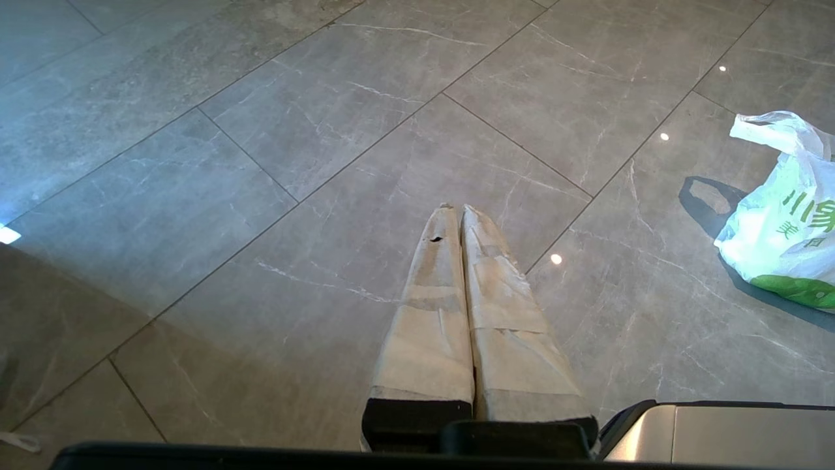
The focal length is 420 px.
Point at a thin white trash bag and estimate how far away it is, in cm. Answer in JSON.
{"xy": [775, 240], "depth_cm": 68.6}
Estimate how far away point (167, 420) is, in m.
0.662
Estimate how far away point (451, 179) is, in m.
0.871
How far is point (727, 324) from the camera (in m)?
0.736
